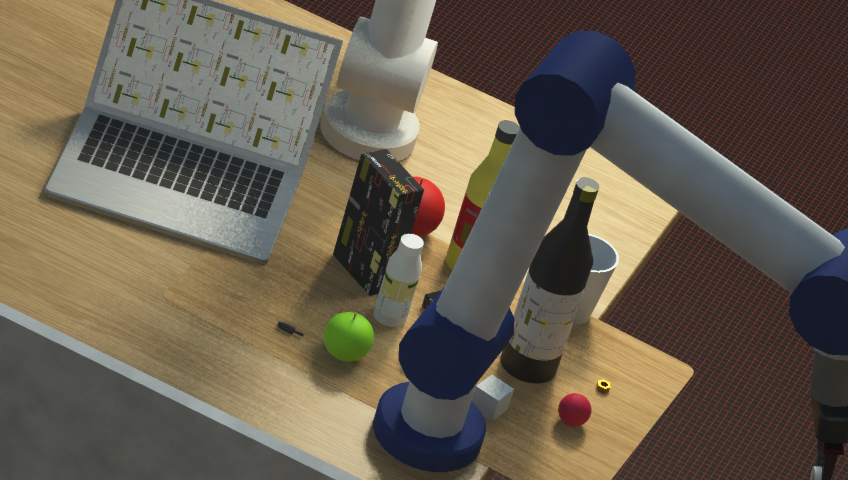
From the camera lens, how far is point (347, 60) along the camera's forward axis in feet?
16.67

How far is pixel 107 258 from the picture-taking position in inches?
191.06

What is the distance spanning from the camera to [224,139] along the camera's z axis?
5073 mm

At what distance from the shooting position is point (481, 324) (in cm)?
455.7

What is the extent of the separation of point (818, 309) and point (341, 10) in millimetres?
2723

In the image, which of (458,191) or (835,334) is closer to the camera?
(835,334)

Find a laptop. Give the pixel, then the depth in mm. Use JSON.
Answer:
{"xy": [198, 123], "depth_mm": 5072}

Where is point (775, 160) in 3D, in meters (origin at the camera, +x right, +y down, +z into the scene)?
(0.644, -0.146, 6.859)

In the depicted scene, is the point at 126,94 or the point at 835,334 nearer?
the point at 835,334

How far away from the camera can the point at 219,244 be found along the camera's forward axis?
4911mm

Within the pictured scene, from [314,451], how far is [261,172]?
542 millimetres

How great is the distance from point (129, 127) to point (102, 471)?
32.13 inches

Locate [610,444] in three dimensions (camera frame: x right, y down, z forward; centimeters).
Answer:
(23.9, 26.2, 479.6)

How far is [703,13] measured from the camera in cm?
719.2

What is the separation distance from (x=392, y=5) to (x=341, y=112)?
0.20 m

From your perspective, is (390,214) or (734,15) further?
(734,15)

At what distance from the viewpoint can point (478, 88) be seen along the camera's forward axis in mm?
6816

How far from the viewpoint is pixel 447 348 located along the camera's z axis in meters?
4.56

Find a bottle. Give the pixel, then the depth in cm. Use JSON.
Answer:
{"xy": [552, 292], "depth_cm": 476.5}
